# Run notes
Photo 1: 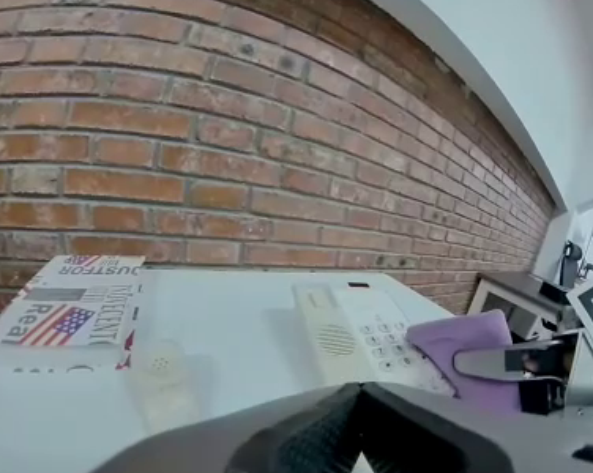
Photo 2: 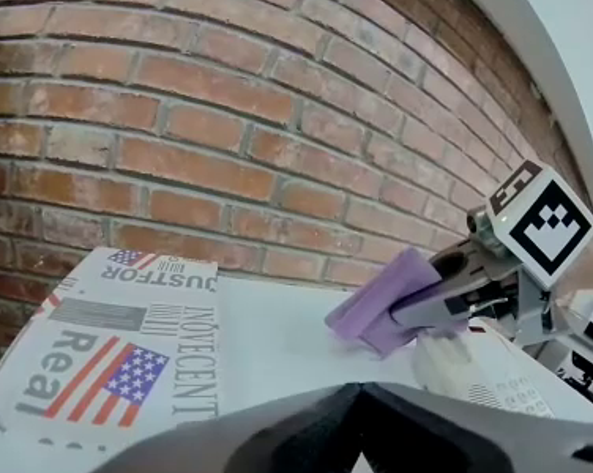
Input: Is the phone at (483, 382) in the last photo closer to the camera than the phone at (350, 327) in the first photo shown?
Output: yep
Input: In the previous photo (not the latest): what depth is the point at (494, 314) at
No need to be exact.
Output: roughly 18 cm
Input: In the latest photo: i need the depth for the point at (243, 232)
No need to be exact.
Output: roughly 39 cm
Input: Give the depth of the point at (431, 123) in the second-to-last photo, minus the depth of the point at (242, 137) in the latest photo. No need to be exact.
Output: 29 cm
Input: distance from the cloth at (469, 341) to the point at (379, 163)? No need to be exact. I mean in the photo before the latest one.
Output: roughly 53 cm
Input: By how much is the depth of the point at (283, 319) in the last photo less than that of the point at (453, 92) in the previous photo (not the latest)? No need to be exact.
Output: 31 cm
